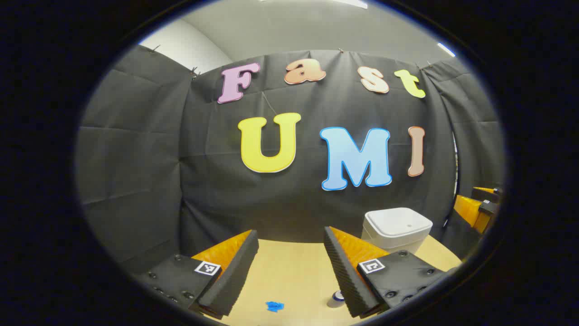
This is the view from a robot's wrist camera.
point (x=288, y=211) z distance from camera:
72.8 centimetres
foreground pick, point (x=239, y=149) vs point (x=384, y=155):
point (x=384, y=155)
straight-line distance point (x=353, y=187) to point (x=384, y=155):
25.4 centimetres
